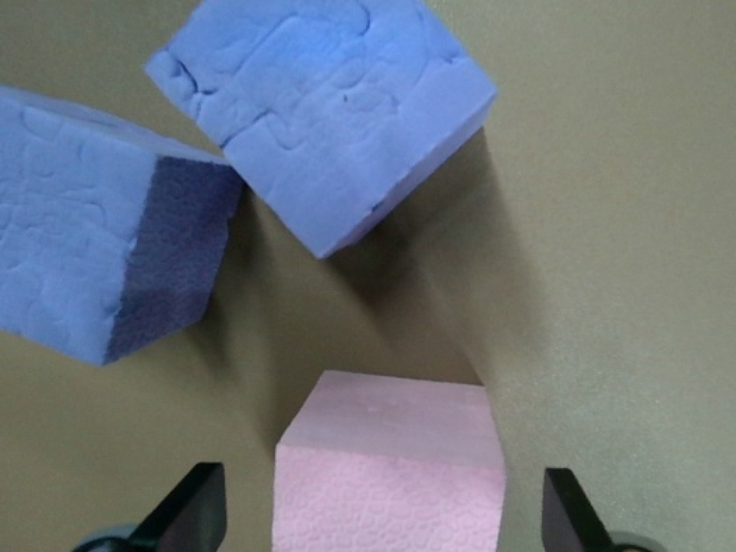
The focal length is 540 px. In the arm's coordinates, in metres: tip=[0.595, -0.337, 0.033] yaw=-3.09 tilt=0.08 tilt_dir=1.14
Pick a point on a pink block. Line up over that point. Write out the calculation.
Pink block: at (387, 503)
Going straight down, the gripper lands at: (385, 495)
Error right in the picture ≈ 0.004 m
Error up in the picture ≈ 0.012 m
Picture right, in the arm's axes = (cos(yaw), sin(yaw)) = (cos(-3.09), sin(-3.09)) = (-0.999, -0.052)
Picture up, in the arm's axes = (-sin(yaw), cos(yaw)) = (0.052, -0.999)
Move = error right · picture right + error up · picture up = 0.004 · (-0.999, -0.052) + 0.012 · (0.052, -0.999) = (-0.003, -0.012) m
Target = tip + move = (0.595, -0.337) + (-0.003, -0.012) = (0.592, -0.349) m
Length of the move = √((-0.003)² + (-0.012)²) = 0.012 m
Lined up to begin with (within 0.02 m)? 0.012 < 0.02, so yes
